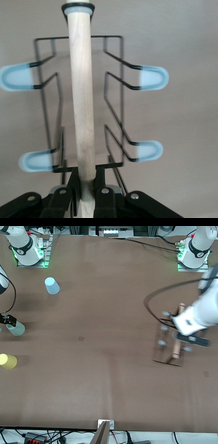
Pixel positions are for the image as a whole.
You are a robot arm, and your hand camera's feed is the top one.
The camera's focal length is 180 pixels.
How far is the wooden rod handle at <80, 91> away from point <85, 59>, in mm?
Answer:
21mm
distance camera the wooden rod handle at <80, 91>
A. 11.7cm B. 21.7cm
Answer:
A
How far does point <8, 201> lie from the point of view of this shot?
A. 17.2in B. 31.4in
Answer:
A
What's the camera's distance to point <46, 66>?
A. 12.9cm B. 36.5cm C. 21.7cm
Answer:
B
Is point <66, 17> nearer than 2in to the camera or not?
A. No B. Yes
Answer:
A
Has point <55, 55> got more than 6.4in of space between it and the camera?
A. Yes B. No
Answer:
A
